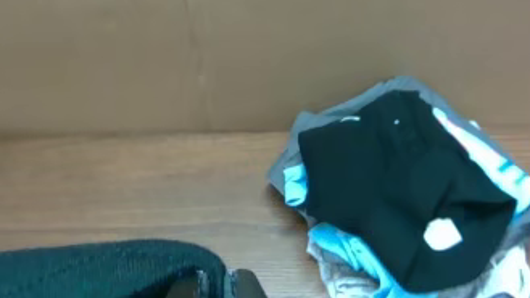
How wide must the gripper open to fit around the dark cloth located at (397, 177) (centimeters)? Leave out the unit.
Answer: 15.1
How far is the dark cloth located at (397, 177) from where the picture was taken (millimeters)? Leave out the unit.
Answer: 544
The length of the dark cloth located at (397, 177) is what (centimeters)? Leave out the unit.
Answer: 21.3
